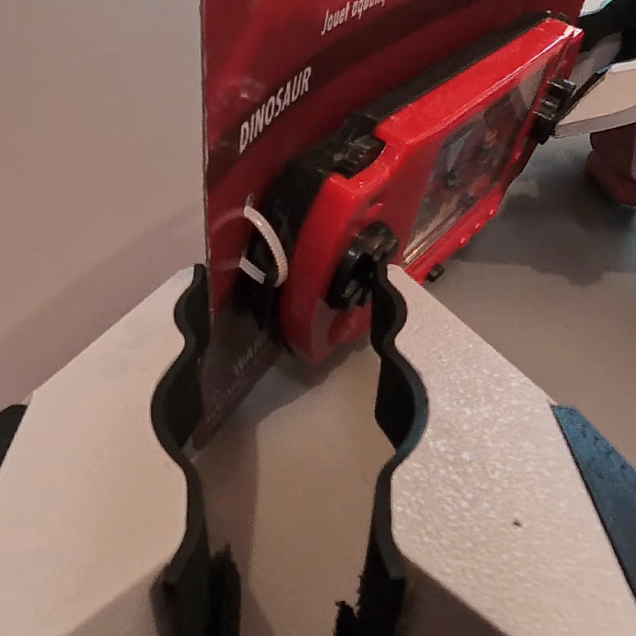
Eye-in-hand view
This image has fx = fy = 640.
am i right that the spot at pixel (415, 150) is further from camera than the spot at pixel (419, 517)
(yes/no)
Yes
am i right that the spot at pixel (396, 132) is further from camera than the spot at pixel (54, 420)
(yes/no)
Yes
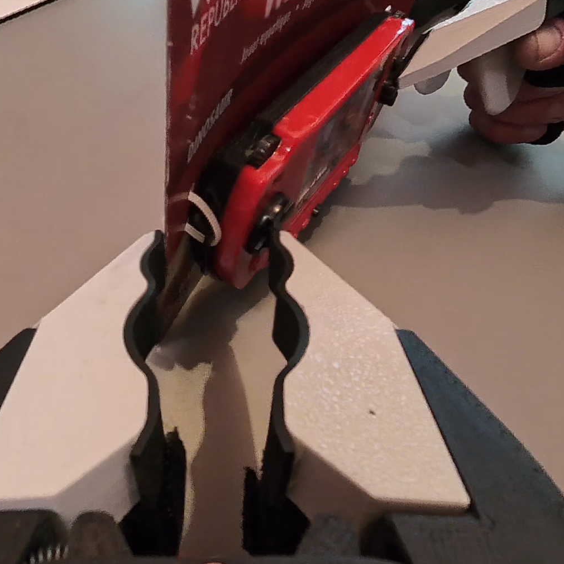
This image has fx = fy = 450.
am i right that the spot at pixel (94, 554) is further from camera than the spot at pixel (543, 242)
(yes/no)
No
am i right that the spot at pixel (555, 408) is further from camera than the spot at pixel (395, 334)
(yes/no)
Yes
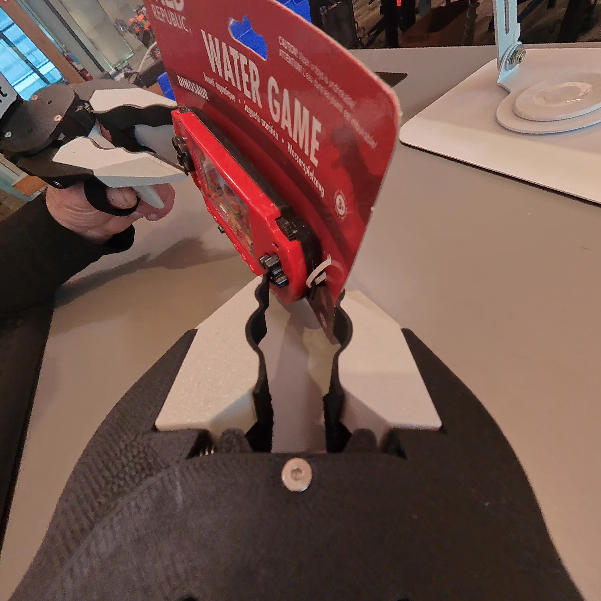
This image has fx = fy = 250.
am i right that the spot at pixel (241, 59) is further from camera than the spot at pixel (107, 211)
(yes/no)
No
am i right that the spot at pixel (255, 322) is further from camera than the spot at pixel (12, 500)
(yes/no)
No
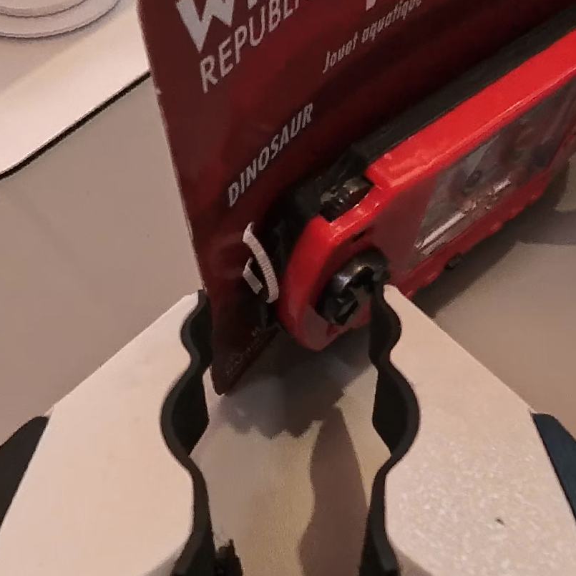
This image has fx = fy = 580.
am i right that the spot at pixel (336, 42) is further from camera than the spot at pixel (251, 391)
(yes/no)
No
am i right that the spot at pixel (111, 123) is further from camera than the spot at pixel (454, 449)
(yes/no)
Yes
